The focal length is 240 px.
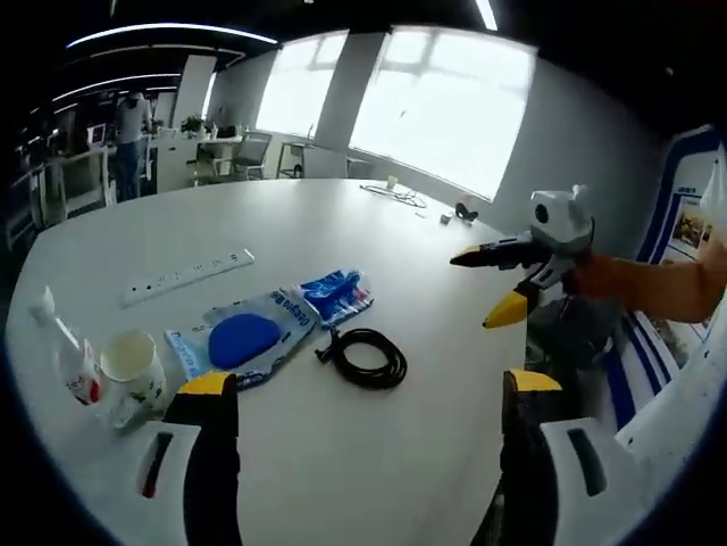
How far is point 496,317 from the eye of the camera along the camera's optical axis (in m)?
0.208

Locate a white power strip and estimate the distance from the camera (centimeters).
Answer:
[187,276], 34.2 centimeters

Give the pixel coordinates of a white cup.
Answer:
(130,363)

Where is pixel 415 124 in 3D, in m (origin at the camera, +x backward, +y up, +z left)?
(-2.108, 1.513, -0.462)

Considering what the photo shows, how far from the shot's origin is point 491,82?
5.024 ft

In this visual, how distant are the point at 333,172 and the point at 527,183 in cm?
163.7

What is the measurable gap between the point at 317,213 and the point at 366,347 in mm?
559

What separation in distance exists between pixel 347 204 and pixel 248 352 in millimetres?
794

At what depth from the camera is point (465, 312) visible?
20.25 inches

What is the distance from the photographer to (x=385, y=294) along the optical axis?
1.600ft

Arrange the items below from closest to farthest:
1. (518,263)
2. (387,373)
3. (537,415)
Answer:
1. (537,415)
2. (518,263)
3. (387,373)

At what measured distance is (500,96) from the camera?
154.0 cm

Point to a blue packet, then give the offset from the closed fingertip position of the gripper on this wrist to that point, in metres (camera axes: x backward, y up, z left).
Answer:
(337, 294), offset (-0.283, 0.012, 0.053)

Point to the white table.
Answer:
(341, 478)

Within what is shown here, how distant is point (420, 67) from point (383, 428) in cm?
290.3

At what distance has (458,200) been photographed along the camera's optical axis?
2085mm

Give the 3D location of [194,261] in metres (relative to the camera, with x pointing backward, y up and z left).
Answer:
(-0.383, 0.021, 0.350)

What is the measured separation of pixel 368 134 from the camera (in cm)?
241.6

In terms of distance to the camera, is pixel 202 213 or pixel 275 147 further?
pixel 275 147

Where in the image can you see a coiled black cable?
[369,360]

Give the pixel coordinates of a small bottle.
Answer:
[67, 352]

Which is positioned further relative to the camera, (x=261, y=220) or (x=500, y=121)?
(x=500, y=121)

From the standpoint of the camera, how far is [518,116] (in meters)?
1.520
